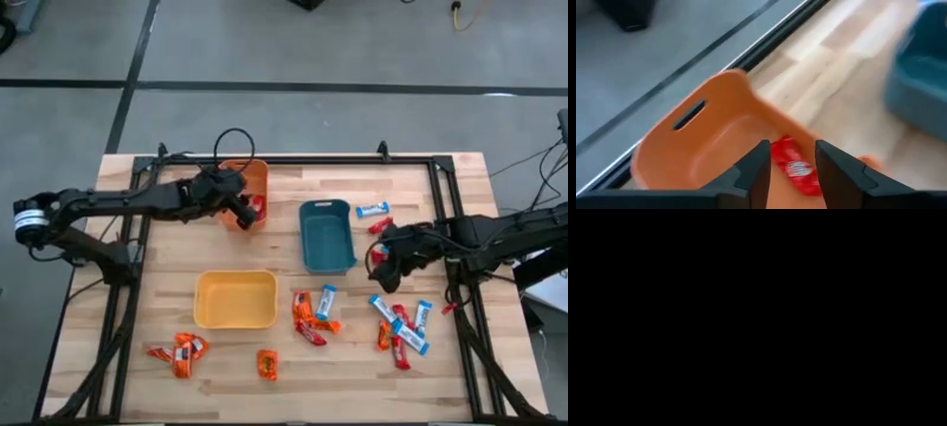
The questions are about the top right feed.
1. Robot, how far forward along the gripper's axis is the orange basket seen at (694, 145) from your fingertips? Give it in centimeters.
About 11.5 centimeters
2. Relative to the TCP, is the orange basket seen at (694, 145) off to the right?
No
